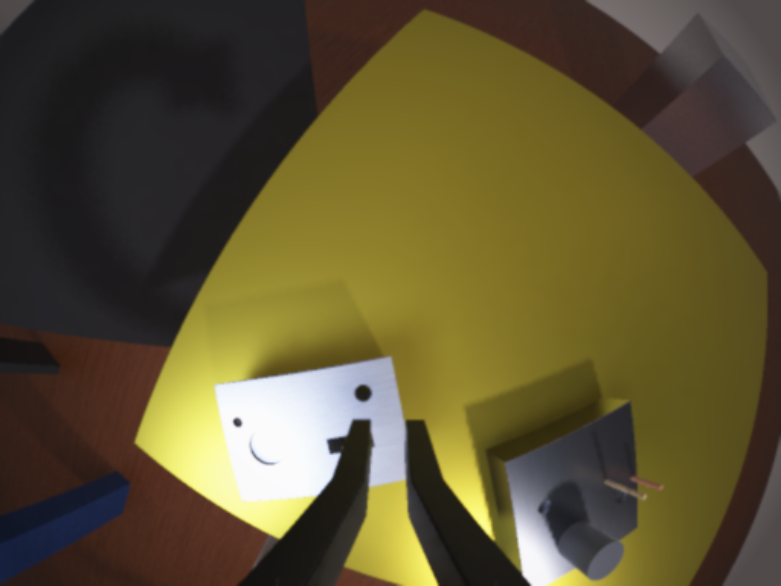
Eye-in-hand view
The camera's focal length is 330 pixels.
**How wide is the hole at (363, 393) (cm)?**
1.5

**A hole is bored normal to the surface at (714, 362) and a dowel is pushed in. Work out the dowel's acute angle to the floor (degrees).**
90

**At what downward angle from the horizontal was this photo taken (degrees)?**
77

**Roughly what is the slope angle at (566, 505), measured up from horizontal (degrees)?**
0

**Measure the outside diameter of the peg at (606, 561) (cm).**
5.2

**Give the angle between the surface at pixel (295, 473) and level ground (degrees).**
0

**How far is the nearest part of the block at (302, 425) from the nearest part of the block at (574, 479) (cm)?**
9.6

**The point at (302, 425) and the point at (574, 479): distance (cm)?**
30.0

